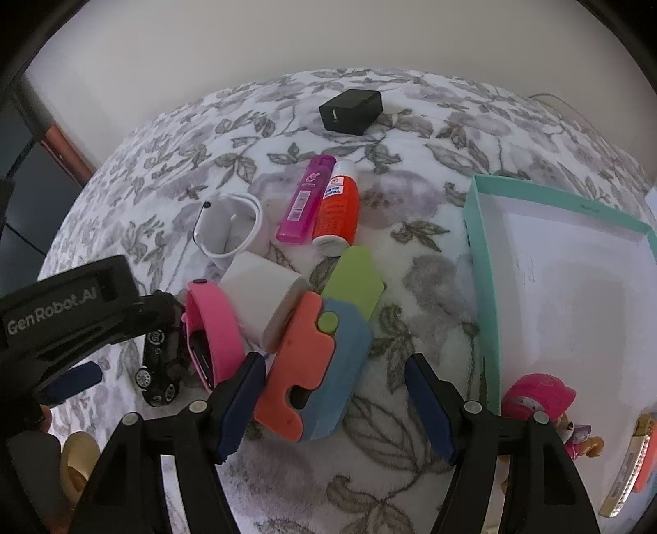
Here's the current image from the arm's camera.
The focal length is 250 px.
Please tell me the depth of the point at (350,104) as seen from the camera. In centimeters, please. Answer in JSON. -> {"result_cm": 18.2}
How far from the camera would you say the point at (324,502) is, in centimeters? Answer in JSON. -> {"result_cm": 10.0}
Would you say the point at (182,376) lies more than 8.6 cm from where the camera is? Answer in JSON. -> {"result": true}
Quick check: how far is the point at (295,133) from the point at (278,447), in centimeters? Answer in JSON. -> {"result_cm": 26.6}
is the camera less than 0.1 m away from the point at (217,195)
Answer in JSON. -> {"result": false}
